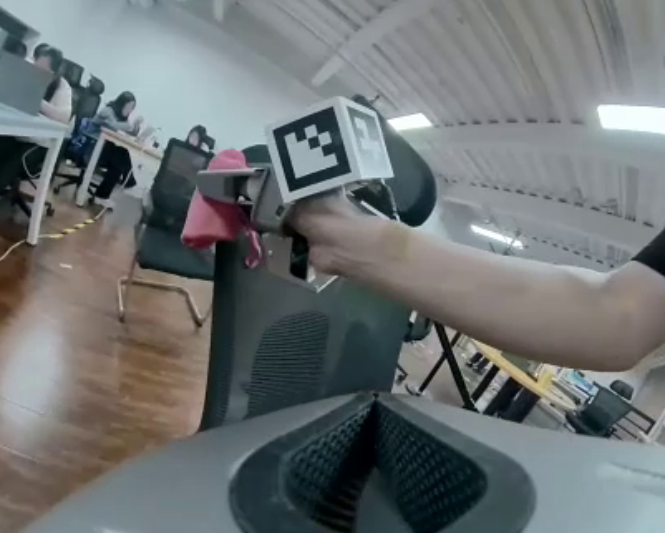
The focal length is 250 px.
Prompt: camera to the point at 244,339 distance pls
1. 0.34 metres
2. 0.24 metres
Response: 1

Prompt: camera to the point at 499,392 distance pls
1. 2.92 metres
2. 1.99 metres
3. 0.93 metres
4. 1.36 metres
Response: 4

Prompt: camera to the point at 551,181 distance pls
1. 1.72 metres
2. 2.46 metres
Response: 2

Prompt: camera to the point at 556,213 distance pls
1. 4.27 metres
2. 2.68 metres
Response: 2

